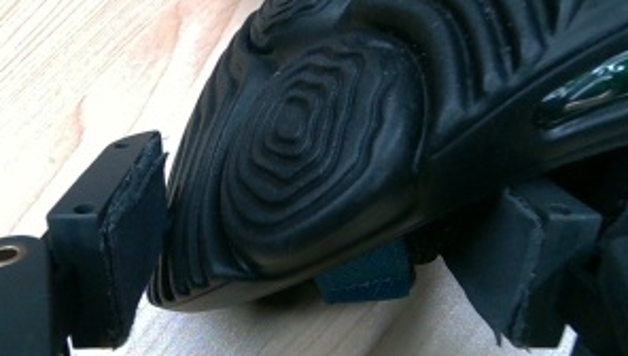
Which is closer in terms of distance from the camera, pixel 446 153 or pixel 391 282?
pixel 446 153

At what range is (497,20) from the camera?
74mm

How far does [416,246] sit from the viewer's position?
0.096 metres

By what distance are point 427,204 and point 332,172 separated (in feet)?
0.052

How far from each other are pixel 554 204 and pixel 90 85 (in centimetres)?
14.8

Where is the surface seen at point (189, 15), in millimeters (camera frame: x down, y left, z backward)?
(-60, 46, -165)

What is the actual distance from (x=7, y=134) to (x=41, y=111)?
0.015m

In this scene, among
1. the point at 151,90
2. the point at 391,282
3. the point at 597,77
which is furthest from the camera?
the point at 151,90

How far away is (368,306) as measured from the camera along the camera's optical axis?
120mm

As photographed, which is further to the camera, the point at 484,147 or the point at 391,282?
the point at 391,282

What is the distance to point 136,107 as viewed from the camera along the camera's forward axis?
152 mm

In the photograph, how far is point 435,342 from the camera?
116mm

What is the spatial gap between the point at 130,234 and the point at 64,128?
9.4cm

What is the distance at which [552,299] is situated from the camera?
0.078 meters

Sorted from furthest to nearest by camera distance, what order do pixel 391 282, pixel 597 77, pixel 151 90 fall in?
pixel 151 90 > pixel 391 282 > pixel 597 77

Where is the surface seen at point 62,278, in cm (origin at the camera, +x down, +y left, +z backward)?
(1.6, 4.0, -7.0)

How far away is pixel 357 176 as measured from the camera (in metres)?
0.074

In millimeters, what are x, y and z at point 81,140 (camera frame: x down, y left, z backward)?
(-13, 79, -149)

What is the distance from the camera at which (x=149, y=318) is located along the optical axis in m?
0.124

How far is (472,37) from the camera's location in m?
0.074

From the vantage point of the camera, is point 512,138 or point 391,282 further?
point 391,282

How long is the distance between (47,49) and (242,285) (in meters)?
0.141

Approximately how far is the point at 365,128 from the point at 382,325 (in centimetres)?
6.2
